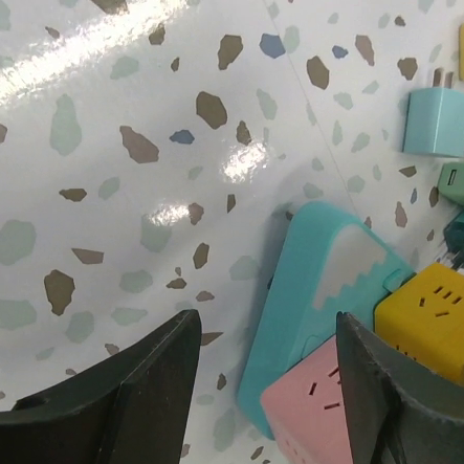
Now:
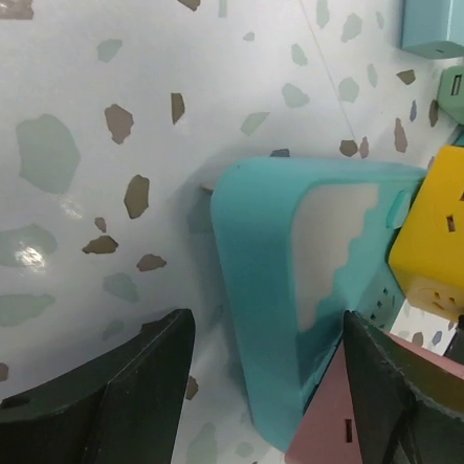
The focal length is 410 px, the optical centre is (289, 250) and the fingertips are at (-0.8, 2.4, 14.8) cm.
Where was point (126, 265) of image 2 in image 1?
[189, 296]
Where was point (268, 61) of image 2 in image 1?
[293, 171]
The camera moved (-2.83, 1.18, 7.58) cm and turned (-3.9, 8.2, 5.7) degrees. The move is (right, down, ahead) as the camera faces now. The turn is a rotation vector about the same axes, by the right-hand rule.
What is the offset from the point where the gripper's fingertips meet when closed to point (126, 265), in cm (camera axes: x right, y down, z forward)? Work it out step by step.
In image 1: (189, 296)
Lens distortion: small
Without the rotation = (189, 296) rotated by (3.9, -8.2, -5.7) degrees = (129, 282)
Parallax in y = 282 - 265 = 17 px
Pixels from centre = 282 - 250 = 32 px
Depth = (focal length * move down - pixels from centre * move ahead) / parallax = (410 * 1.18 - 32 * 7.58) / 17 = (483.8 - 242.56) / 17 = 241.24 / 17 = 14.2 cm
Right of the camera = (x - centre x) * depth / focal length = (126 - 289) * 14.2 / 410 = -5.6 cm
Down from the camera = (y - centre y) * depth / focal length = (265 - 250) * 14.2 / 410 = 0.5 cm
Offset = (right, down, depth) - fingertips = (-5.6, 0.5, 14.2) - (-0.8, 2.4, 14.8) = (-4.8, -1.9, -0.6) cm
Between the fingers? maybe
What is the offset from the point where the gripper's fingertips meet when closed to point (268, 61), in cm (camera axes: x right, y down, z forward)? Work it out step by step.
In image 1: (293, 171)
Lens distortion: small
Without the rotation = (293, 171) rotated by (3.9, -8.2, -5.7) degrees = (224, 144)
Parallax in y = 144 - 61 = 83 px
Pixels from centre = 144 - 250 = -106 px
Depth = (focal length * move down - pixels from centre * move ahead) / parallax = (410 * 1.18 - (-106) * 7.58) / 83 = (483.8 - (-803.48)) / 83 = 1287.28 / 83 = 15.5 cm
Right of the camera = (x - centre x) * depth / focal length = (268 - 289) * 15.5 / 410 = -0.8 cm
Down from the camera = (y - centre y) * depth / focal length = (61 - 250) * 15.5 / 410 = -7.1 cm
Offset = (right, down, depth) - fingertips = (-0.8, -7.1, 15.5) - (-0.8, 2.4, 14.8) = (0.0, -9.5, 0.7) cm
Between the fingers? no
